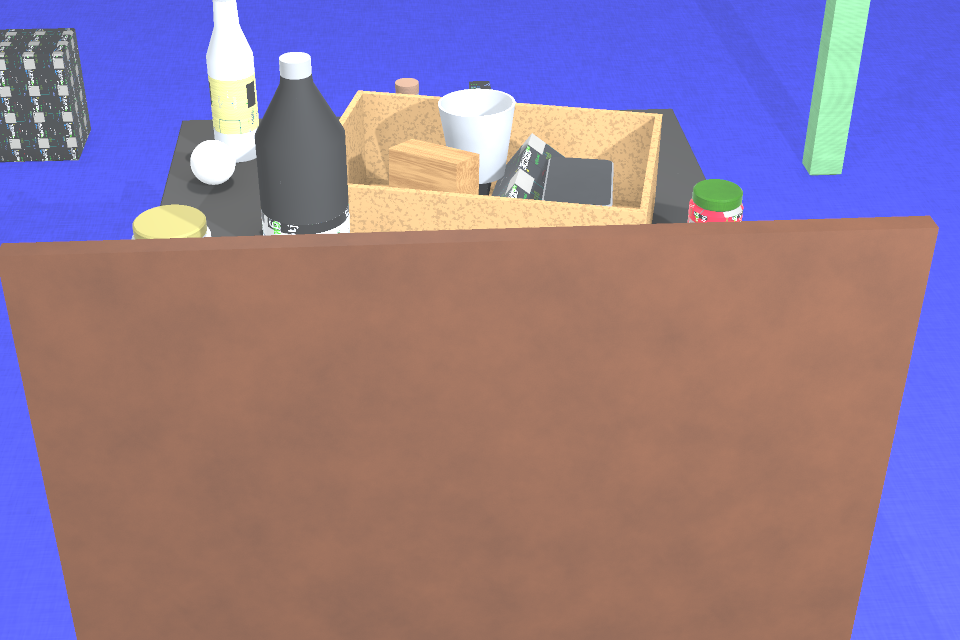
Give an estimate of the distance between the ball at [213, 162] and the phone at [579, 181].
0.48 m
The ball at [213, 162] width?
0.05 m
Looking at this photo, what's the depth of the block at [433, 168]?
1.56 m
